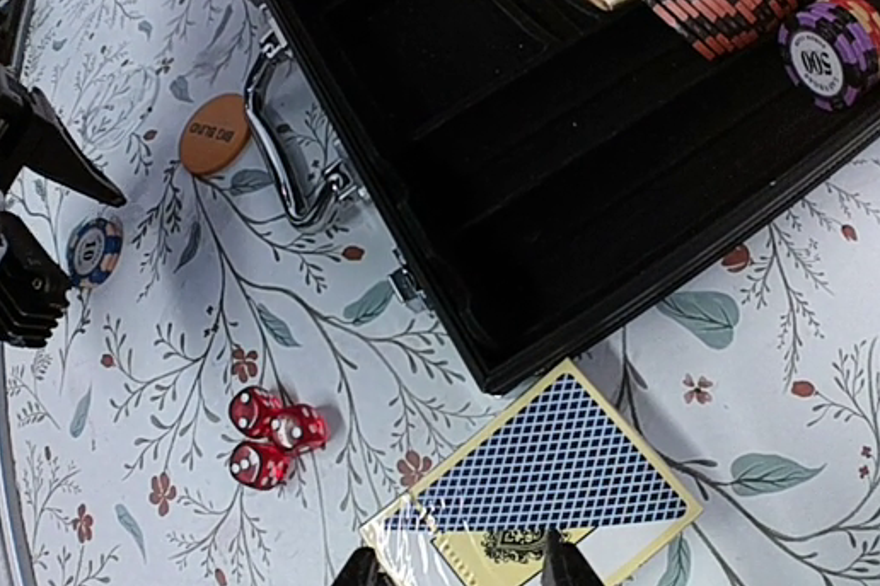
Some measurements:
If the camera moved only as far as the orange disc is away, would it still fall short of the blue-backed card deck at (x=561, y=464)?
no

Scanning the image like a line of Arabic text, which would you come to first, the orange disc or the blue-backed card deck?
the blue-backed card deck

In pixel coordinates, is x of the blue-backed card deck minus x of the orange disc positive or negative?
positive

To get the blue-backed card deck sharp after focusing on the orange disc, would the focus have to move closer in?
yes

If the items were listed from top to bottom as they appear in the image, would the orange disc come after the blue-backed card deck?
no

